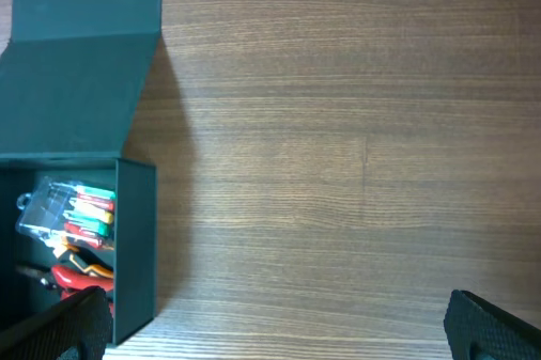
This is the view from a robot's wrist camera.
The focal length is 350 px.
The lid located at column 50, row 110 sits 38.3 centimetres from the gripper's fingertips.
